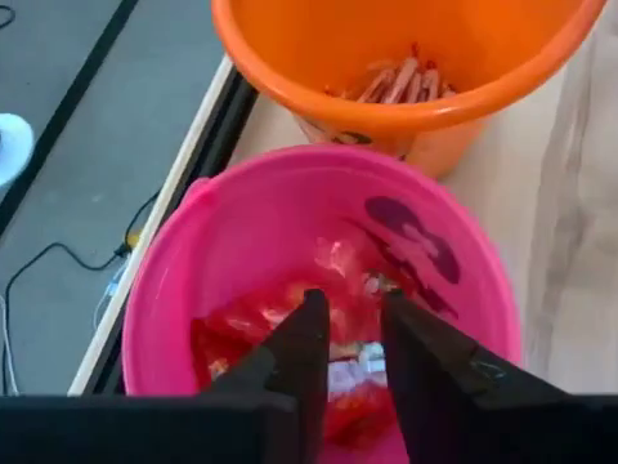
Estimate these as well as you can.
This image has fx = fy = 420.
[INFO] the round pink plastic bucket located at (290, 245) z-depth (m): 0.234
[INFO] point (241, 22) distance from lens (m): 0.189
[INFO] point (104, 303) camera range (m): 1.187
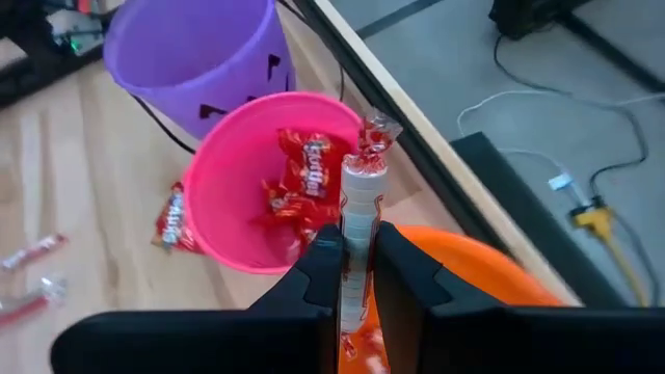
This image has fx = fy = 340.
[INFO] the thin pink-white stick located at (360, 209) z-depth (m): 0.095
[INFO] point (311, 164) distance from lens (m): 0.320
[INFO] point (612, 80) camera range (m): 1.230
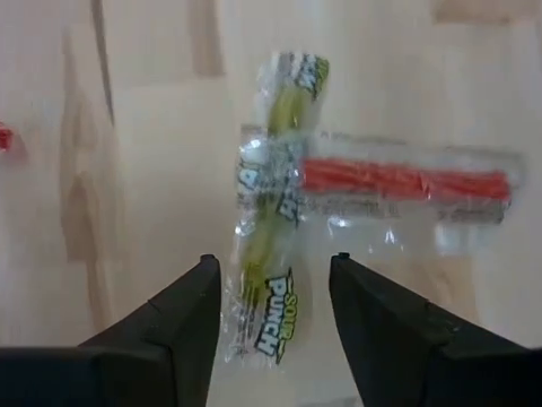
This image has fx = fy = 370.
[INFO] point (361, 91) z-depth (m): 0.148
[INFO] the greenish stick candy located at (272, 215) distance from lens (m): 0.139
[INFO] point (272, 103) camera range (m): 0.142
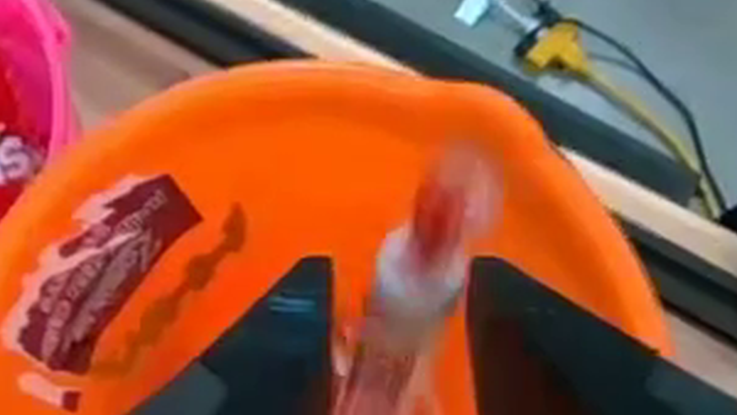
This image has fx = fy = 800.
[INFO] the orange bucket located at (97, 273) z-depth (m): 0.221
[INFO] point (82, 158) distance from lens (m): 0.198
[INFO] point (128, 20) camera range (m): 0.359
